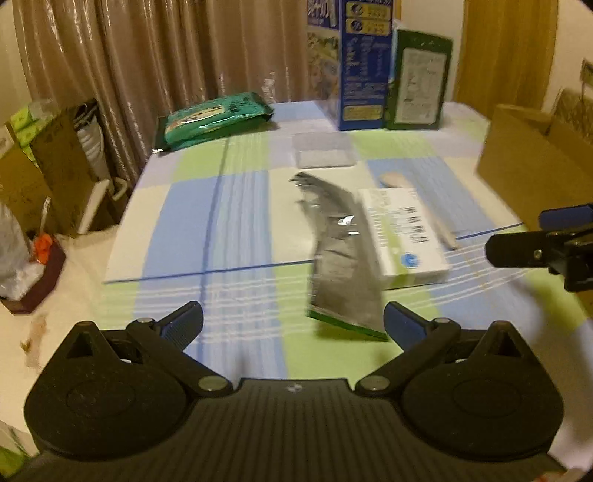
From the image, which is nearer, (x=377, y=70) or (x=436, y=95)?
(x=377, y=70)

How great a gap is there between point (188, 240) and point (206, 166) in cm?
15.4

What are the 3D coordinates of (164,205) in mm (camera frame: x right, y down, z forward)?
(-176, -43, 345)

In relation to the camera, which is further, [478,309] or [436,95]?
[436,95]

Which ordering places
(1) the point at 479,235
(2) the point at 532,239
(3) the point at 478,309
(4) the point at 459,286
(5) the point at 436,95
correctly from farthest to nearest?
1. (5) the point at 436,95
2. (1) the point at 479,235
3. (4) the point at 459,286
4. (3) the point at 478,309
5. (2) the point at 532,239

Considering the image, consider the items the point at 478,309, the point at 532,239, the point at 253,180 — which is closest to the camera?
the point at 532,239

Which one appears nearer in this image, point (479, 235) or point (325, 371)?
point (325, 371)

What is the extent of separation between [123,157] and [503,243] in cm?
161.1

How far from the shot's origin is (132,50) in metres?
0.934

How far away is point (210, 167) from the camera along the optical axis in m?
0.402

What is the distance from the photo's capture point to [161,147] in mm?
427

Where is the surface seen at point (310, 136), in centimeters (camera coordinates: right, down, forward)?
(2.7, -17.4, 45.4)

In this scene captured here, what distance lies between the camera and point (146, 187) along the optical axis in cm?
37.5

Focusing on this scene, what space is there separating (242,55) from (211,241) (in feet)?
4.085

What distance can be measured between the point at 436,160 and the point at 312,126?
0.763ft

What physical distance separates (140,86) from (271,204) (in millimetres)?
1277

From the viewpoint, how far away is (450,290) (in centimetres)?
24.3

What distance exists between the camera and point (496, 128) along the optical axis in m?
0.305

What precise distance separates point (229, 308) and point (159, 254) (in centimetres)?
11.4

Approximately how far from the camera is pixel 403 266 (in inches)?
9.45

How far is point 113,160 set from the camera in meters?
1.255

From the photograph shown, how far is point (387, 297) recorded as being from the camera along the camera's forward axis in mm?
244

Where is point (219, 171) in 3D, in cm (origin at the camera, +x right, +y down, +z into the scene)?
(-11.2, -9.8, 39.4)
